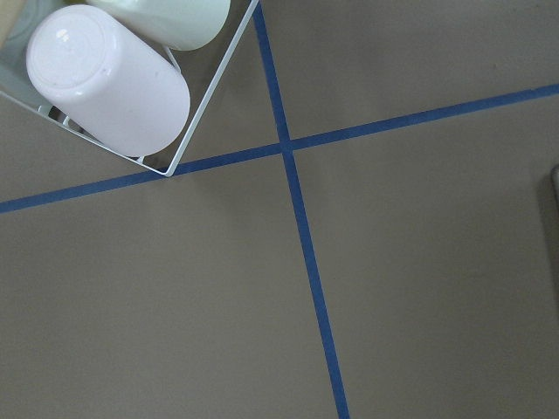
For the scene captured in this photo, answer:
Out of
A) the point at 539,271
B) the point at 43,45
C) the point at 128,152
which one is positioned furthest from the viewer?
the point at 539,271

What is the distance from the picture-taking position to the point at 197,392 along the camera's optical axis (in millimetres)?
368

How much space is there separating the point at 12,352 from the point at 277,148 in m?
0.309

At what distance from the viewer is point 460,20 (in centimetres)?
38.0

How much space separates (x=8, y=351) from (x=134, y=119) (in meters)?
0.276

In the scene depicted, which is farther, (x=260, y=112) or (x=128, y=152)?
(x=260, y=112)

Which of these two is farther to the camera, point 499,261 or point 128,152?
point 499,261

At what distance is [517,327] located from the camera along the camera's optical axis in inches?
14.36

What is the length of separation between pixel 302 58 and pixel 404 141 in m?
0.124

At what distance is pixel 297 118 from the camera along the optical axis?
0.379 metres

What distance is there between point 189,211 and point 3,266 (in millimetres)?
183

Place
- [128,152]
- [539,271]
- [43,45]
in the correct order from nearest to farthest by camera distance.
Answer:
[43,45], [128,152], [539,271]

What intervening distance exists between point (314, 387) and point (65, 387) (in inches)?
9.00

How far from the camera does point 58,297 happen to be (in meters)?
0.375

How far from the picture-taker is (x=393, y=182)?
0.374 metres

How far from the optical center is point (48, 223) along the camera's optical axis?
14.92 inches

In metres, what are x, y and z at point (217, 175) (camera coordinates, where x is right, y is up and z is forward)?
(-0.058, 0.034, 0.378)

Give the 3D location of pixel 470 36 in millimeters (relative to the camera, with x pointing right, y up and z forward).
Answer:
(178, 165, 379)

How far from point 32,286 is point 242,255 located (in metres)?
0.197

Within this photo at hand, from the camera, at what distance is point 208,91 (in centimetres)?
37.5

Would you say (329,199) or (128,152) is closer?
(128,152)

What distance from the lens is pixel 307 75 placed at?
0.381 m

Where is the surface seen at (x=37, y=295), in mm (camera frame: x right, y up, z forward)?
(-225, -78, 376)
